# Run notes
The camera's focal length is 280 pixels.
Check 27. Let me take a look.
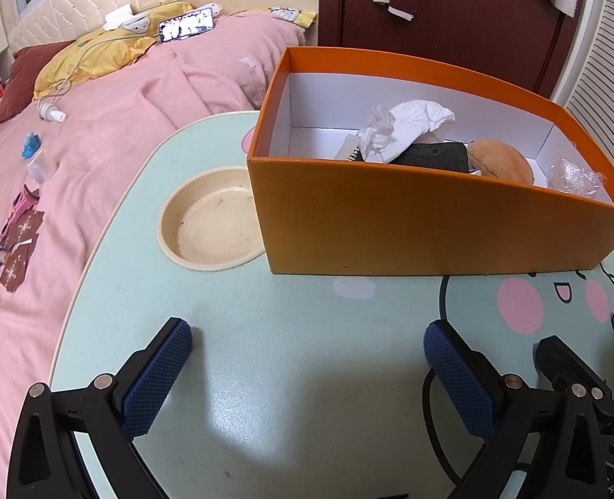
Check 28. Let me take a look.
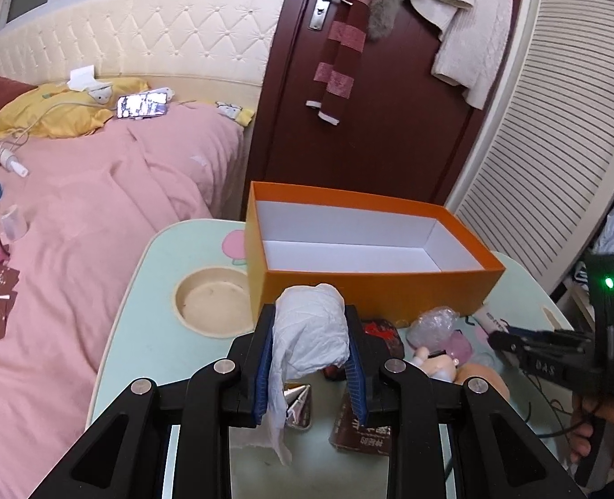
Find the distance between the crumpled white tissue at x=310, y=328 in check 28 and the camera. 3.8 inches.
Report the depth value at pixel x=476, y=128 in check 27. 7.1 inches.
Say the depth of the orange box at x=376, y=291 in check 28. 7.1 inches.
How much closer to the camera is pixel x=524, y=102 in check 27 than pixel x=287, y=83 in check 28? 24.7 inches.
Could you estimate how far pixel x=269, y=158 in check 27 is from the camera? 3.0 inches.
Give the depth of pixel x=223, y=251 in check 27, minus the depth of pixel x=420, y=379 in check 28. 3.4 inches.
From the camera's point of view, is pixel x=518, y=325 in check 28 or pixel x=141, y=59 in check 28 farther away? Pixel x=141, y=59 in check 28.
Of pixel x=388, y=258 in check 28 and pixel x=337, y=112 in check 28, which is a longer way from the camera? Pixel x=337, y=112 in check 28.
